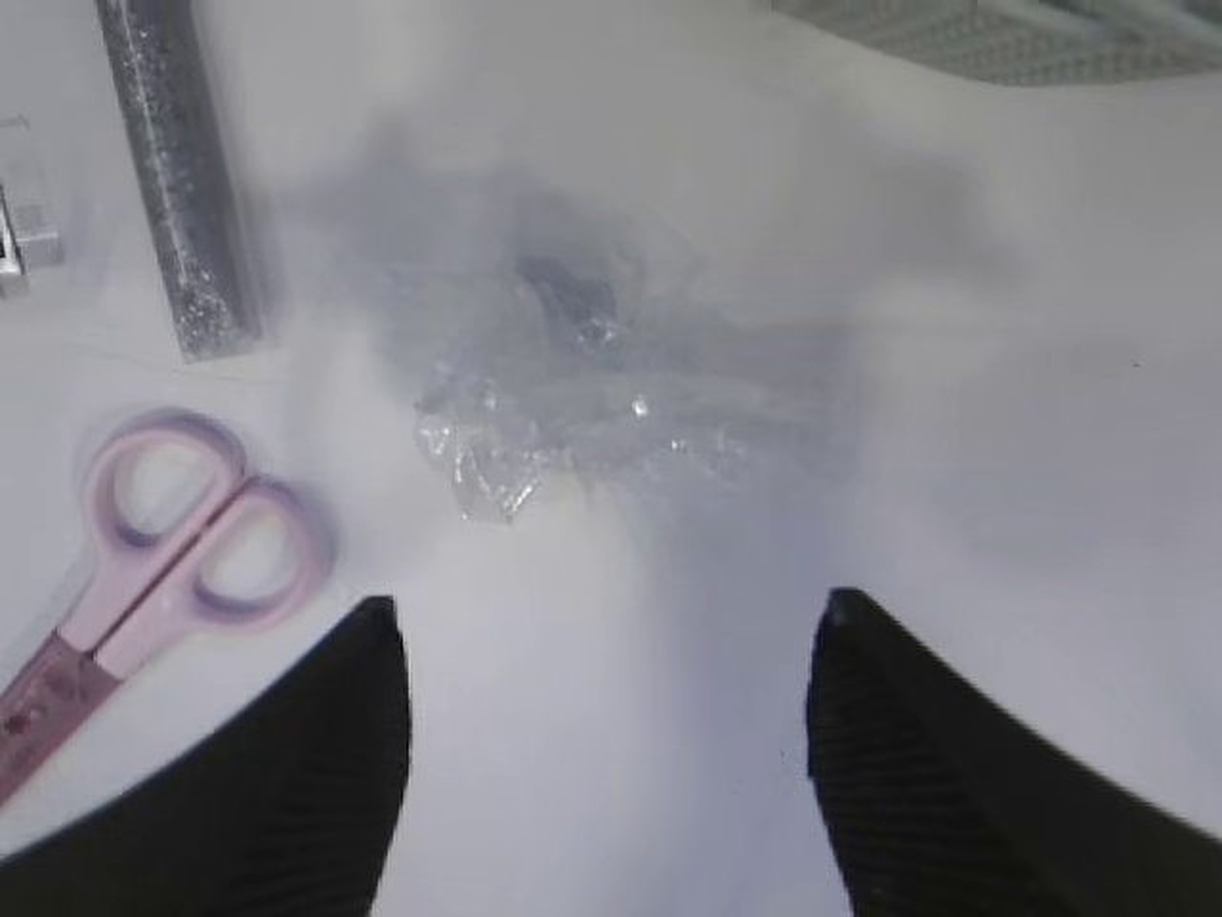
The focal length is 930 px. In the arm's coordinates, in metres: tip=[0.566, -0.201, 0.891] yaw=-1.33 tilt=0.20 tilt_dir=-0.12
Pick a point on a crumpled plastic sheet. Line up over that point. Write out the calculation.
Crumpled plastic sheet: pixel (583, 411)
Spot straight below the gripper: (567, 433)
Gap right in the image ~ 0.003 m
Gap up in the image ~ 0.005 m
Image right, in the arm's axes = (cos(yaw), sin(yaw)) = (cos(-1.33), sin(-1.33)) = (0.238, -0.971)
Image up, in the arm's axes = (-sin(yaw), cos(yaw)) = (0.971, 0.238)
Move = gap right * image right + gap up * image up = 0.003 * (0.238, -0.971) + 0.005 * (0.971, 0.238) = (0.006, -0.002) m
New position = tip + move = (0.566, -0.201) + (0.006, -0.002) = (0.572, -0.203) m
Length of the move = sqrt(0.006**2 + (-0.002)**2) = 0.006 m
Lined up before the move (within 0.02 m)? 0.006 < 0.02, so yes
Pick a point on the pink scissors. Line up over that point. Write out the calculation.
Pink scissors: pixel (163, 566)
Spot straight below the gripper: (567, 433)
Gap right in the image ~ -0.089 m
Gap up in the image ~ -0.027 m
Image right, in the arm's axes = (cos(yaw), sin(yaw)) = (cos(-1.33), sin(-1.33)) = (0.238, -0.971)
Image up, in the arm's axes = (-sin(yaw), cos(yaw)) = (0.971, 0.238)
Move = gap right * image right + gap up * image up = -0.089 * (0.238, -0.971) + (-0.027) * (0.971, 0.238) = (-0.047, 0.080) m
New position = tip + move = (0.566, -0.201) + (-0.047, 0.080) = (0.519, -0.121) m
Length of the move = sqrt((-0.047)**2 + 0.080**2) = 0.093 m
Lined up before the move (within 0.02 m)? 0.093 >= 0.02, so no
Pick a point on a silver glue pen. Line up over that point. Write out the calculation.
Silver glue pen: pixel (178, 182)
Spot straight below the gripper: (567, 433)
Gap right in the image ~ -0.079 m
Gap up in the image ~ 0.055 m
Image right, in the arm's axes = (cos(yaw), sin(yaw)) = (cos(-1.33), sin(-1.33)) = (0.238, -0.971)
Image up, in the arm's axes = (-sin(yaw), cos(yaw)) = (0.971, 0.238)
Move = gap right * image right + gap up * image up = -0.079 * (0.238, -0.971) + 0.055 * (0.971, 0.238) = (0.035, 0.090) m
New position = tip + move = (0.566, -0.201) + (0.035, 0.090) = (0.601, -0.111) m
Length of the move = sqrt(0.035**2 + 0.090**2) = 0.097 m
Lined up before the move (within 0.02 m)? 0.097 >= 0.02, so no
